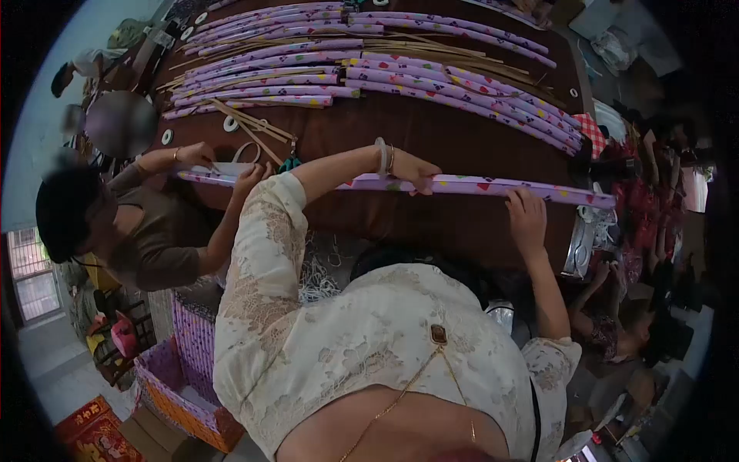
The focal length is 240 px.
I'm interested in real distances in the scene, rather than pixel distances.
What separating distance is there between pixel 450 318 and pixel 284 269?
7.83 inches

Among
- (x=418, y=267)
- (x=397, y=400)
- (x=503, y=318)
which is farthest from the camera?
(x=503, y=318)

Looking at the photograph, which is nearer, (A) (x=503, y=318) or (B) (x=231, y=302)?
(B) (x=231, y=302)

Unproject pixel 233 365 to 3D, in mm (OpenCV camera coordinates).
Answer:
(-101, 102, 144)

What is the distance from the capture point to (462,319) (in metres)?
0.250

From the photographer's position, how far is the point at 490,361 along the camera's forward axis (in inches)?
7.81

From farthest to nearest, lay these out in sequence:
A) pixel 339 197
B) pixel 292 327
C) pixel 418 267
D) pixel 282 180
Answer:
pixel 339 197 → pixel 418 267 → pixel 282 180 → pixel 292 327

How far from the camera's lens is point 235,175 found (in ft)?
1.926

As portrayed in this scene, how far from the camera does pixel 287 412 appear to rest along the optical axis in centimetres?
13.4

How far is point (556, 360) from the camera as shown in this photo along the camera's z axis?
23.6 cm

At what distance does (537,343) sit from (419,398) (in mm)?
306

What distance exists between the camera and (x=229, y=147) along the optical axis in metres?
0.584

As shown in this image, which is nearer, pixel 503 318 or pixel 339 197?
pixel 339 197

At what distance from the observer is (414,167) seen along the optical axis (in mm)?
389

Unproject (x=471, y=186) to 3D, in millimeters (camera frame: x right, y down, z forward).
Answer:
(204, -91, 401)

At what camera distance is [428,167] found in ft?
1.314

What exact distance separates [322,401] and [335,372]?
2.8 cm

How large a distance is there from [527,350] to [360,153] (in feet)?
1.448

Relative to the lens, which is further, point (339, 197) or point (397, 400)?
point (339, 197)

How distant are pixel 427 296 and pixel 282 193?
0.770 ft

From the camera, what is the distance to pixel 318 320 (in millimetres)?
205

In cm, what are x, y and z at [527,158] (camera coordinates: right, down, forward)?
(70.4, -32.9, 78.5)

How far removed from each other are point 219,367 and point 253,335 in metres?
0.044
